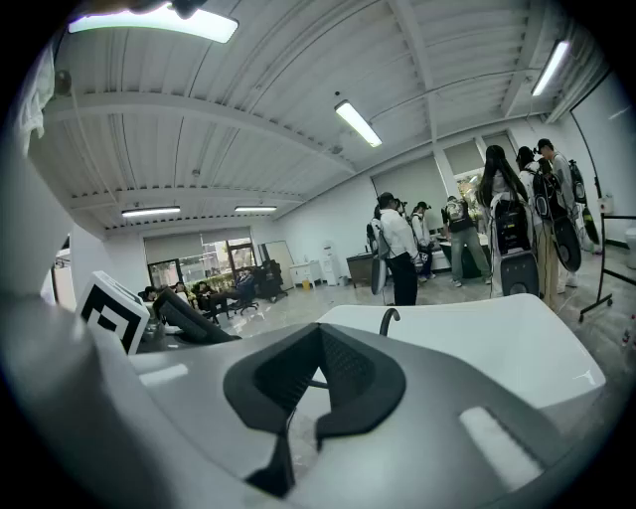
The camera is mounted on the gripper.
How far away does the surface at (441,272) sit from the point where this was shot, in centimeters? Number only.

257.1

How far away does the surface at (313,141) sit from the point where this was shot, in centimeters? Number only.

208.7

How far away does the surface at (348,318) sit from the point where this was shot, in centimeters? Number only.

104.1

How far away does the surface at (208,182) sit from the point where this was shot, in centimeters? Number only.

227.5

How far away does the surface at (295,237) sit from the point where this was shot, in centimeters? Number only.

489.0

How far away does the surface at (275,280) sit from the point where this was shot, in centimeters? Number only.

404.0

